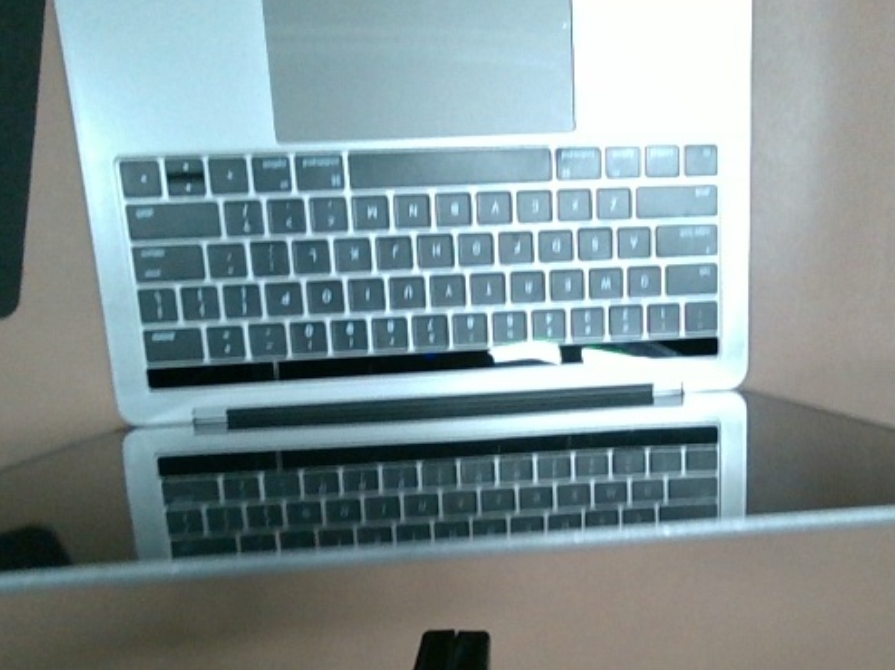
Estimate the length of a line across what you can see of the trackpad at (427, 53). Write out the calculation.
Actual size ~ 13.4 cm
Endpoints: (269, 53), (571, 53)
Size in the image = 571 - 269 = 302 px
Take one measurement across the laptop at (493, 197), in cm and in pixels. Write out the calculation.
Actual size ~ 30.2 cm
Endpoints: (87, 197), (747, 197)
Size in the image = 747 - 87 = 660 px
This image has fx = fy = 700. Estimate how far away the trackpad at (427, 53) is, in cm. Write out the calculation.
Depth = focal length * actual size / size in the image = 700 * 13.4 / 302 = 31.1 cm
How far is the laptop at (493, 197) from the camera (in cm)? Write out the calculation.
Depth = focal length * actual size / size in the image = 700 * 30.2 / 660 = 32.0 cm
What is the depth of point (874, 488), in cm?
16.9
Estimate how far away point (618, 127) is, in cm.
32.5
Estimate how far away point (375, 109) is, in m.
0.312
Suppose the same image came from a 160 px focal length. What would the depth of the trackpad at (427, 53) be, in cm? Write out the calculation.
Depth = focal length * actual size / size in the image = 160 * 13.4 / 302 = 7.1 cm
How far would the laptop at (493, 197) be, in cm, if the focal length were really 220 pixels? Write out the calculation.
Depth = focal length * actual size / size in the image = 220 * 30.2 / 660 = 10.1 cm
